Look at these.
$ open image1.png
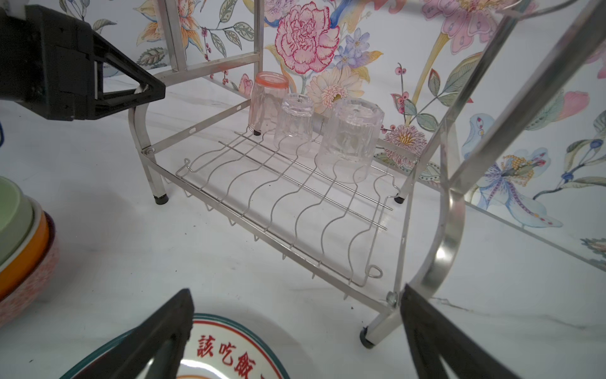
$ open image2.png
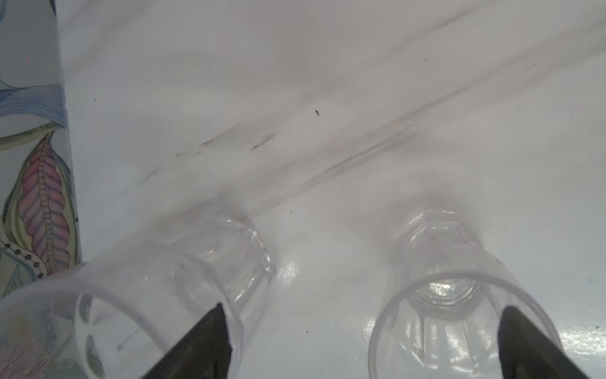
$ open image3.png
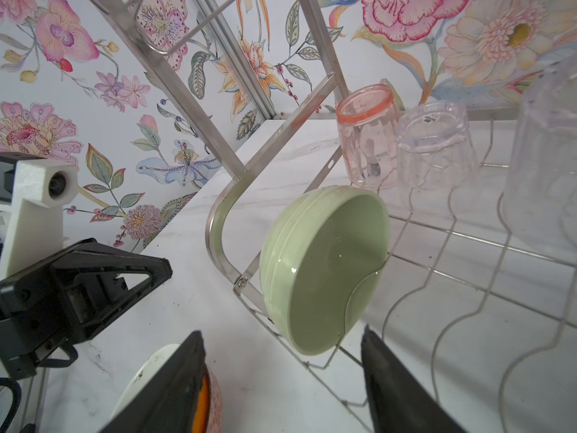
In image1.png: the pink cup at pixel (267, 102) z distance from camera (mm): 348
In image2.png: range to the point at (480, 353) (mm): 182
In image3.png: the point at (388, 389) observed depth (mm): 74
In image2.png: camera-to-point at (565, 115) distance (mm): 141
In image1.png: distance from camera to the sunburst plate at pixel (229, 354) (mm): 177
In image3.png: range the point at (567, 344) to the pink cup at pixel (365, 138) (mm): 207
